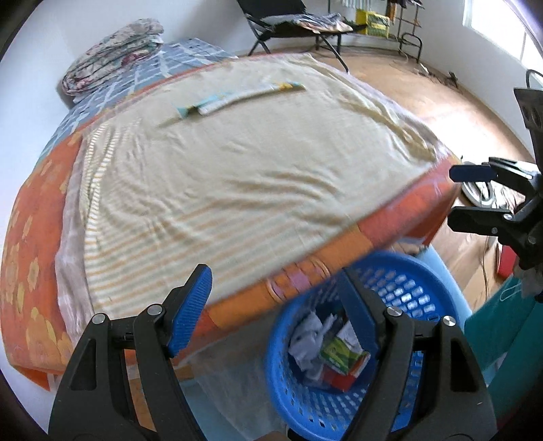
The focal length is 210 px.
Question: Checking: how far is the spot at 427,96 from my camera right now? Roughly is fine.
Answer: 1046 millimetres

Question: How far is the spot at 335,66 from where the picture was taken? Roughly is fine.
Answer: 1219 millimetres

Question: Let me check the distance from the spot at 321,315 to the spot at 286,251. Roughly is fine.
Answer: 285 millimetres

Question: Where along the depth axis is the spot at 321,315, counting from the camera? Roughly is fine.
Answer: 386 millimetres

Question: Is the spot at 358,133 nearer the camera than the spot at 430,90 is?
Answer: Yes

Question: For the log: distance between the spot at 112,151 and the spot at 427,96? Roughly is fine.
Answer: 1794 millimetres

